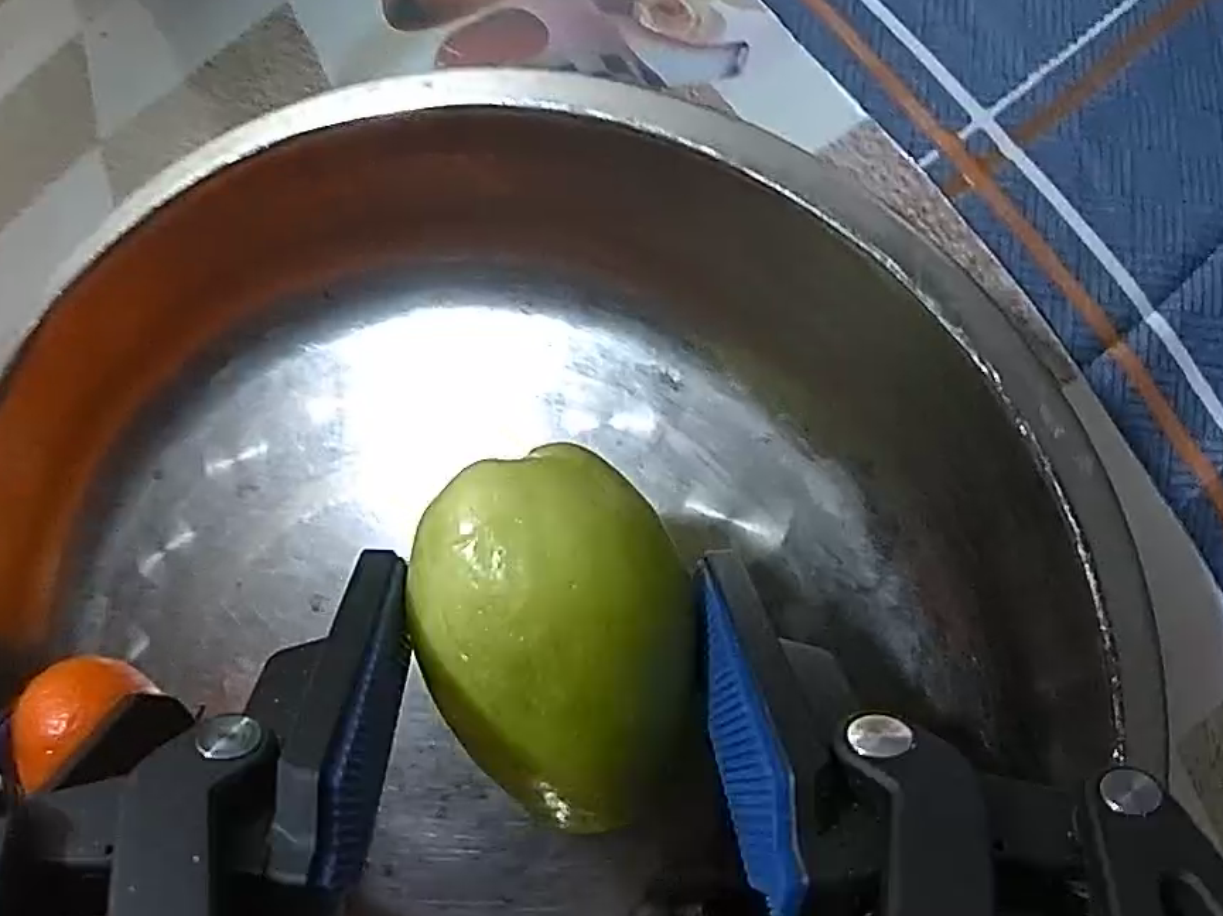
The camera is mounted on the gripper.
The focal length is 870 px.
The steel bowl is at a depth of 16.6 cm.
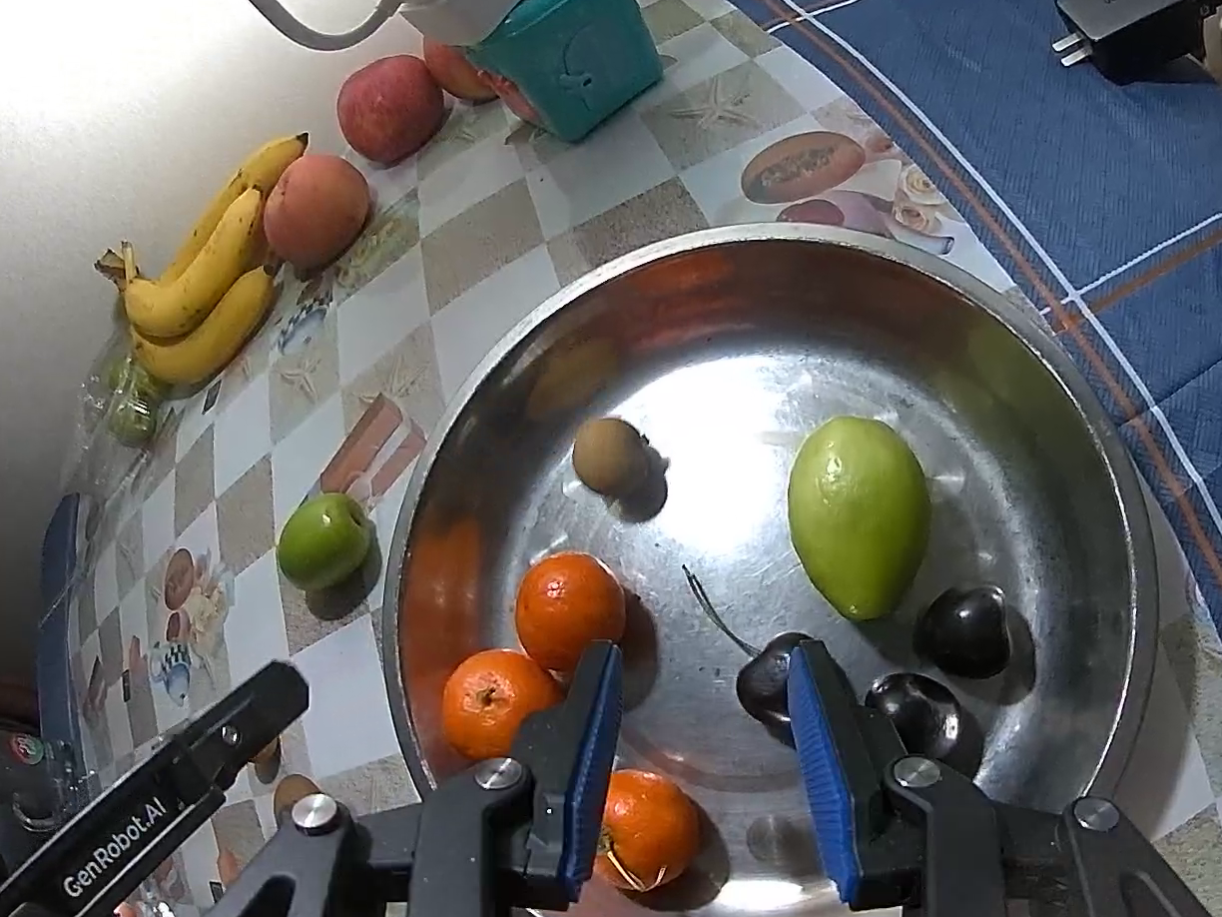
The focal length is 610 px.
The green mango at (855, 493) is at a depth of 14.9 cm.
